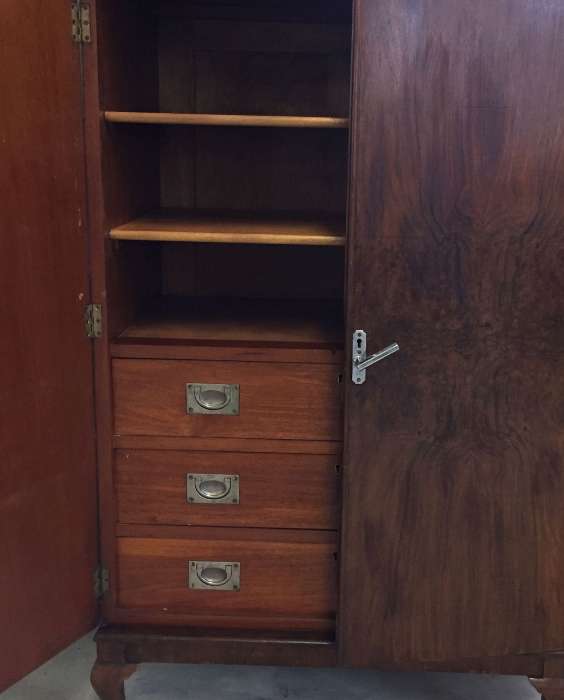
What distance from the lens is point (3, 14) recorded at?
1.44 meters

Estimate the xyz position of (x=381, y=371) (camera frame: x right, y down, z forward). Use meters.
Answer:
(0.21, 0.05, 1.63)

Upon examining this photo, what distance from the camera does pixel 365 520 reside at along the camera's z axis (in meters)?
1.71

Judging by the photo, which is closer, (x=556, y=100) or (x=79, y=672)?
(x=556, y=100)

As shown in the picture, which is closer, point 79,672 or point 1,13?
point 1,13

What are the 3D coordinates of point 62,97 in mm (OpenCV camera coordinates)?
(-455, -524, 1588)

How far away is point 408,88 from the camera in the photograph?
1493mm

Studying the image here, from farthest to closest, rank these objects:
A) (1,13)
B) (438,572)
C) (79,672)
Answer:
(79,672), (438,572), (1,13)

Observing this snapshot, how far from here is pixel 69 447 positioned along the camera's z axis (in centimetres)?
173

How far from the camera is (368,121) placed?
151 centimetres

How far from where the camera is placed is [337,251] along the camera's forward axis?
2273mm

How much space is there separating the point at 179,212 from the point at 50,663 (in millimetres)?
1340

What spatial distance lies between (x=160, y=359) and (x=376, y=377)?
0.50 m

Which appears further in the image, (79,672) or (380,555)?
(79,672)

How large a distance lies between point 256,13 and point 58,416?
3.90ft

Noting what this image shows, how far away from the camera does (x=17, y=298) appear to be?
1.56 metres

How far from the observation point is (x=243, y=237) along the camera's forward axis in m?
1.68

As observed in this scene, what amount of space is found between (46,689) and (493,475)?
1.35m

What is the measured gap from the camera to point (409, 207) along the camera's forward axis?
1.55 meters

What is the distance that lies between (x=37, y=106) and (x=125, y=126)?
0.34 meters

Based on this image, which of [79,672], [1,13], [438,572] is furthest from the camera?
[79,672]

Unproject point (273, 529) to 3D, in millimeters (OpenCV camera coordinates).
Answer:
(-20, 426, 1822)

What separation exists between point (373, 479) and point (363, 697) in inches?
29.8
